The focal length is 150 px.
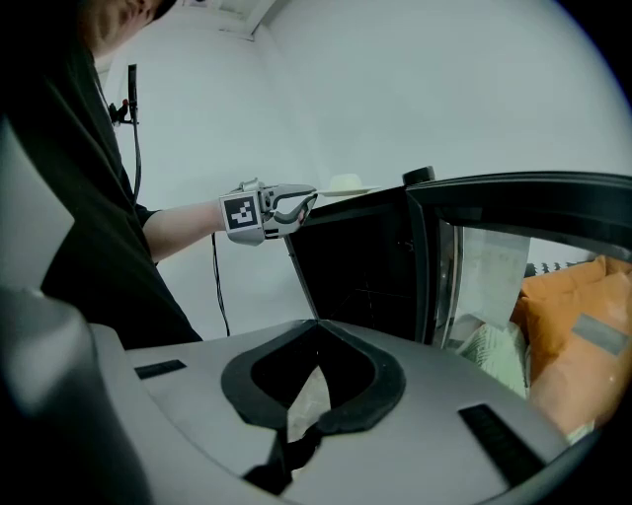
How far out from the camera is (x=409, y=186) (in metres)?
0.13

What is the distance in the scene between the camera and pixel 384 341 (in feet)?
0.23

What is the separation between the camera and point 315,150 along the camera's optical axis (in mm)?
770

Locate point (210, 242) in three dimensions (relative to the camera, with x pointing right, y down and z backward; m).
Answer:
(-0.458, -0.029, -0.561)

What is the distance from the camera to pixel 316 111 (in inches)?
26.16

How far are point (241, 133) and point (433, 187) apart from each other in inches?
35.17

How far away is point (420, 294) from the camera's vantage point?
6.03 inches

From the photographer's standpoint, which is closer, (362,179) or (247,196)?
(247,196)

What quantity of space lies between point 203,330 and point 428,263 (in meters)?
0.82

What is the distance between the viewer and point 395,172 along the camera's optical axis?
57.2cm

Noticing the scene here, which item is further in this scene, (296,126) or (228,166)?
(296,126)

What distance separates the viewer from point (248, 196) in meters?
0.19

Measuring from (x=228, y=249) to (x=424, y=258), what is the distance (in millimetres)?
692

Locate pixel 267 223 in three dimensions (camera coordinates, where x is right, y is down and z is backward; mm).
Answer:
(-78, -40, -223)

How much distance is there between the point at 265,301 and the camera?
71.0 cm

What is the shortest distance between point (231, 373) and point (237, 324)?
0.74 m

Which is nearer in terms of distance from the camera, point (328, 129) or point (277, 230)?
point (277, 230)
